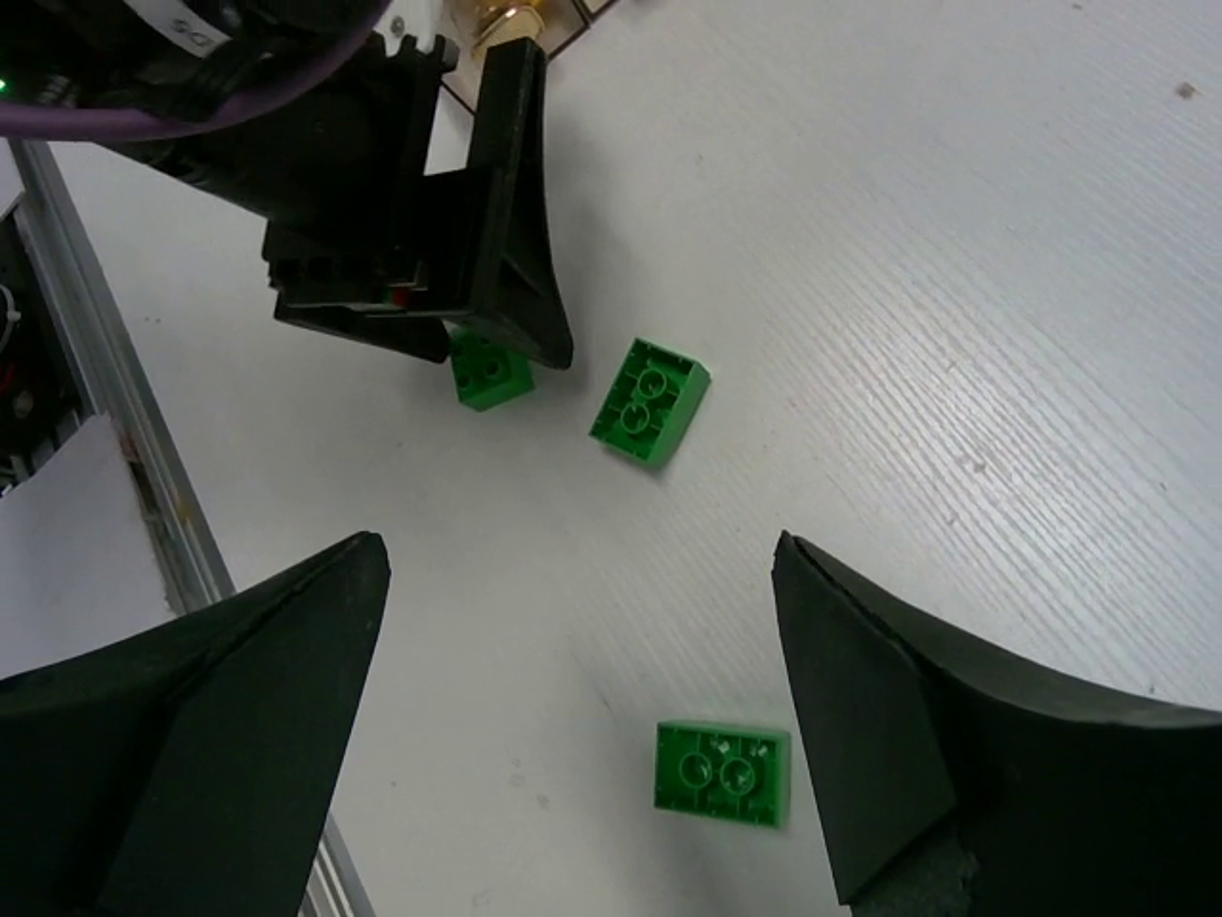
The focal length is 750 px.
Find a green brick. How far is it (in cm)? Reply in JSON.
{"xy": [718, 772], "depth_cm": 27.9}
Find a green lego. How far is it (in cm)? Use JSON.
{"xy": [489, 373], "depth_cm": 35.7}
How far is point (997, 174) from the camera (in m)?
0.297
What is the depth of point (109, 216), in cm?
54.3
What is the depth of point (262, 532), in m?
0.423
